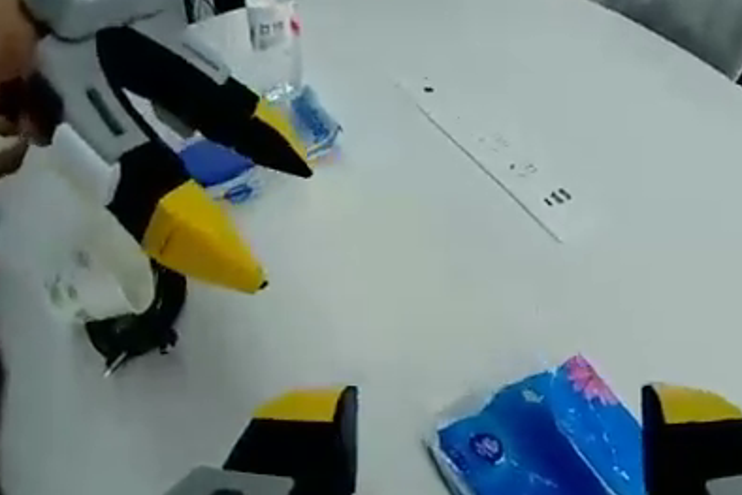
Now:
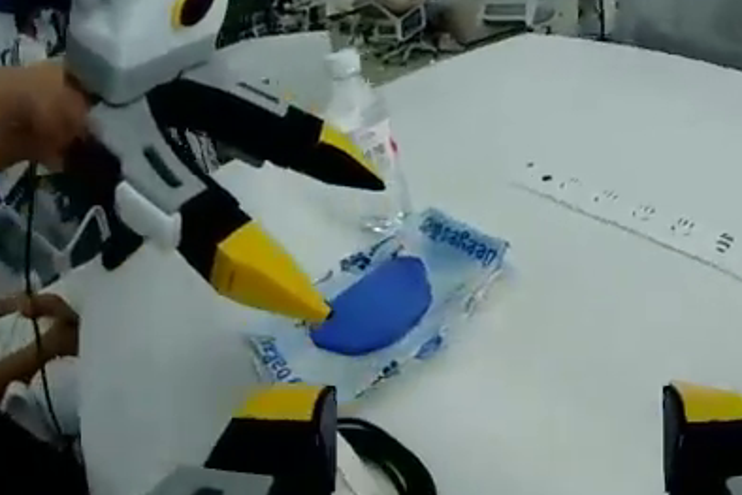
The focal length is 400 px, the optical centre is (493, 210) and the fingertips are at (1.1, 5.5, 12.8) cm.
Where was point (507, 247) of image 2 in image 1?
[339, 131]
